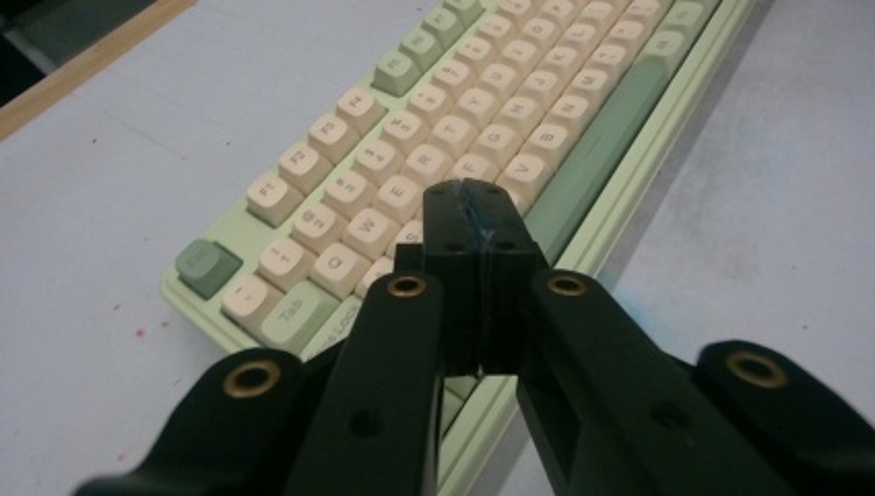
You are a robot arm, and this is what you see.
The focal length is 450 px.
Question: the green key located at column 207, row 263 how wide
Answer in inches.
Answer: I'd put it at 0.8 in.

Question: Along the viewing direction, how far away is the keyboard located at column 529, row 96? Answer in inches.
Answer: The depth is 7.8 in.

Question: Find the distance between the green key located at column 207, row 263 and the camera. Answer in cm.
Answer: I'd say 16.9 cm.

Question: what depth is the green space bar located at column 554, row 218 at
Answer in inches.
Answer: The camera is 6.4 in from the green space bar located at column 554, row 218.

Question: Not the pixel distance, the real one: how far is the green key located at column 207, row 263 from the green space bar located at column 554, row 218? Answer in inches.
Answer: Around 5.1 in, point to point.

